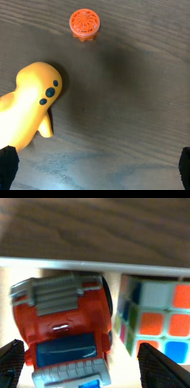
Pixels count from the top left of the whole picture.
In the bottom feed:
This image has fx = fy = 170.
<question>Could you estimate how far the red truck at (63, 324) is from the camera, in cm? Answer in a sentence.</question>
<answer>The camera is separated from the red truck at (63, 324) by 9.6 centimetres.</answer>
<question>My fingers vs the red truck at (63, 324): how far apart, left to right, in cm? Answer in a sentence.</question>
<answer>Centering the tool tip on the red truck at (63, 324) calls for a sideways translation of 0.9 centimetres to the left.</answer>
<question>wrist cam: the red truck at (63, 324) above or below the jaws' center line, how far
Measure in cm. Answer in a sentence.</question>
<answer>In the end effector frame, the vertical misalignment between the approach axis and the red truck at (63, 324) is 1.5 centimetres up.</answer>
